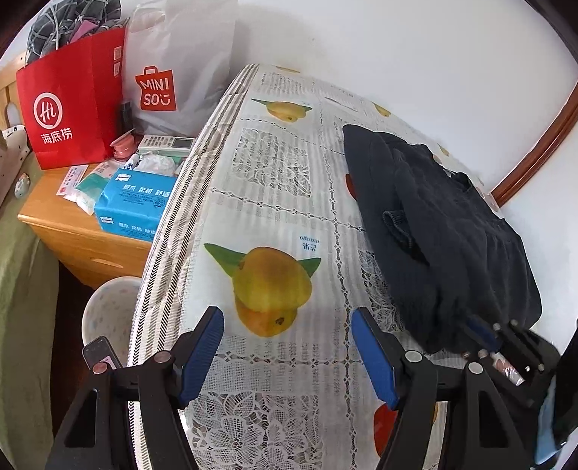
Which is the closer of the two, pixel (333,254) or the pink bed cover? pink bed cover not visible
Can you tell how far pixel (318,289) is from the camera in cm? 16.1 centimeters
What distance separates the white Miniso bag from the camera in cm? 30.5 centimeters
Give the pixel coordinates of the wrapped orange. not in the image
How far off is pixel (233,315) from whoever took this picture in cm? 12.9 centimeters
